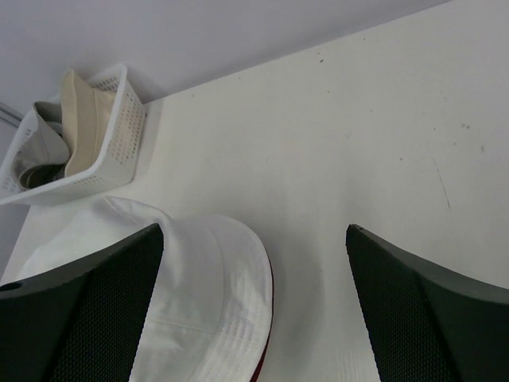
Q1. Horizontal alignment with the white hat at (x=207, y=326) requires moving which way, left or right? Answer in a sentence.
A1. To center on the white hat at (x=207, y=326), the arm must translate left.

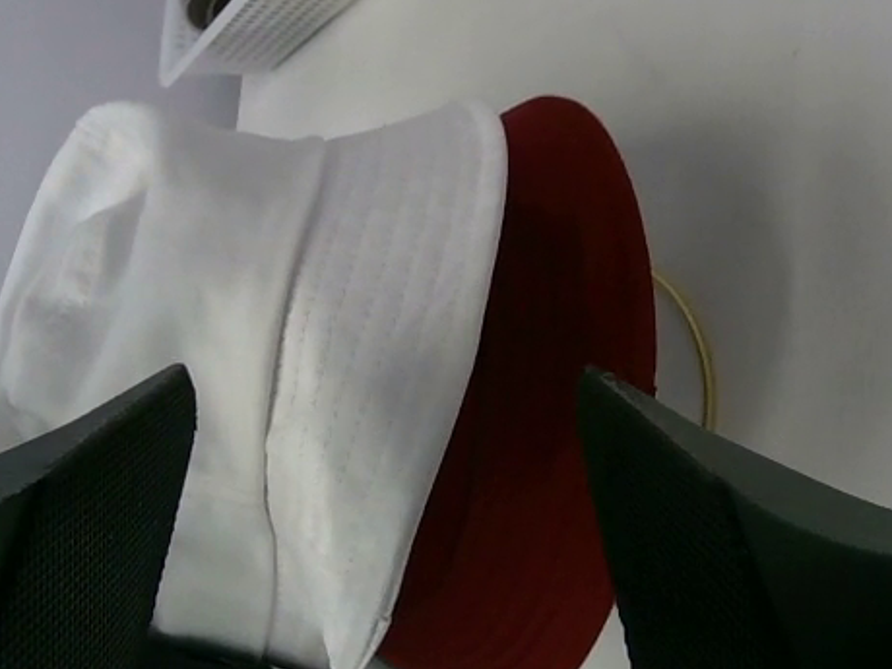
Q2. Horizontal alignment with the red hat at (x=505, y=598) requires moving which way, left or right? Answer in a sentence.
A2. To center on the red hat at (x=505, y=598), the arm must translate right.

